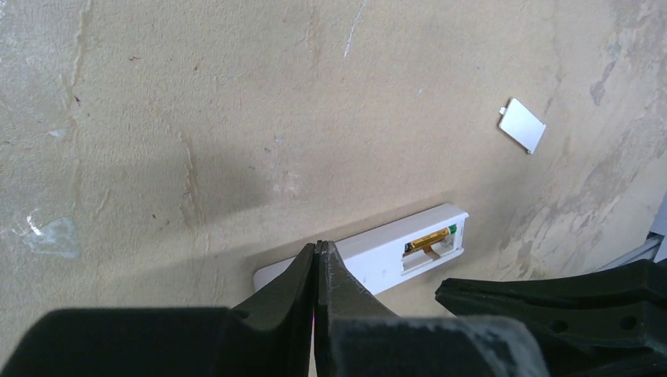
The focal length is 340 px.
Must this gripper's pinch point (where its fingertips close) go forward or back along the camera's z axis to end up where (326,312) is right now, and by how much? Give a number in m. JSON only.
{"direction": "back", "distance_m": 0.074}

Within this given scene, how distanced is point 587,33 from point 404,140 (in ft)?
0.674

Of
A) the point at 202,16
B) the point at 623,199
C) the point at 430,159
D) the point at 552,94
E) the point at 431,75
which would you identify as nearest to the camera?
the point at 202,16

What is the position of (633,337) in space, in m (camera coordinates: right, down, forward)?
(0.134, 0.067, 0.153)

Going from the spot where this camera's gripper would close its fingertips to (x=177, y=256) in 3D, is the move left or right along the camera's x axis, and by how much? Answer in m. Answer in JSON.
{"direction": "left", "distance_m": 0.068}

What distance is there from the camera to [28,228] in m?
0.124

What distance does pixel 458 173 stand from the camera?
0.811ft

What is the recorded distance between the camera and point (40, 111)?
115 millimetres

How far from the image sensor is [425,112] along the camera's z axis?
210 millimetres

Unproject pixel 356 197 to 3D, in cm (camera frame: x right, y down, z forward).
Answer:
(1.1, 0.4, 20.3)

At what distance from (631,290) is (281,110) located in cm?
19.7

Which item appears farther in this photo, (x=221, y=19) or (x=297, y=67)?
(x=297, y=67)

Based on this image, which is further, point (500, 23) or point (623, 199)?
point (623, 199)

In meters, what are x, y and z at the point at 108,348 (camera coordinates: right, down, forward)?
(-0.022, 0.015, 0.032)

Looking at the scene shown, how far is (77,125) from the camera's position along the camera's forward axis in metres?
0.122

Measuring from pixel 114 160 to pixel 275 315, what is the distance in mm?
103

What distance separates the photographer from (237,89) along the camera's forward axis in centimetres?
14.7

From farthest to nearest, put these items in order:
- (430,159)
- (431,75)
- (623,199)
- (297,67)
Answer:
(623,199) > (430,159) > (431,75) > (297,67)

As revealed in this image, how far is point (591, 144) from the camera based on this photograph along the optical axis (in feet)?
1.135

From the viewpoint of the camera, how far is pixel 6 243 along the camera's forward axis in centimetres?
12.2

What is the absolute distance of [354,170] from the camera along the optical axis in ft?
0.640

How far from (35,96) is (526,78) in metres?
0.287

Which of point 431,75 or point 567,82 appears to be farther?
point 567,82

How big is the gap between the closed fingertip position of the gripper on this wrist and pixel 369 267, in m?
0.059

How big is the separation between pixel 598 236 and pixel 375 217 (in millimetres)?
406

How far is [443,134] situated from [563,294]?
11.9 centimetres

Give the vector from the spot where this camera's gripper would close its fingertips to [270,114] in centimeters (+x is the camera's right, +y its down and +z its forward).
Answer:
(-2.4, -6.1, 1.0)
